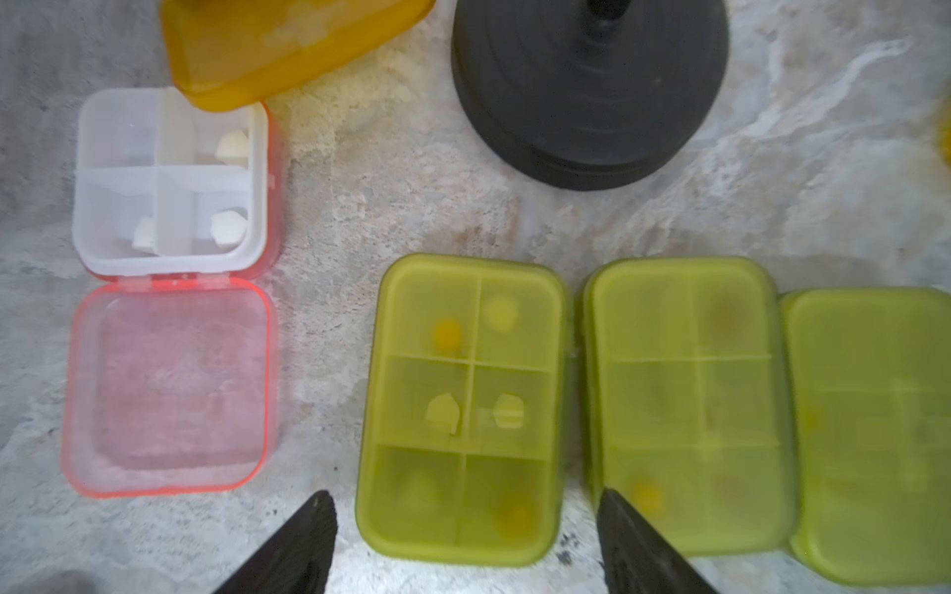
1. Distance and direction, both horizontal and vertical, from the gripper's aim to the open pink pillbox near [170, 384]? Reply in plain English.
To center the open pink pillbox near [170, 384] on the tool axis, the gripper moves 11.7 cm left and 0.5 cm up.
2. How far are the tips of the gripper jaws from the orange lid near [287, 47]? Reply in plain English.
From the end effector fingertips to the orange lid near [287, 47] it is 16.1 cm.
3. What forward advance puts the fingertips level with the open pink pillbox near [170, 384]? Reply in plain English.
Ignoring sideways offset, the open pink pillbox near [170, 384] is ahead of the fingertips along the gripper's pointing direction by 4.4 cm.
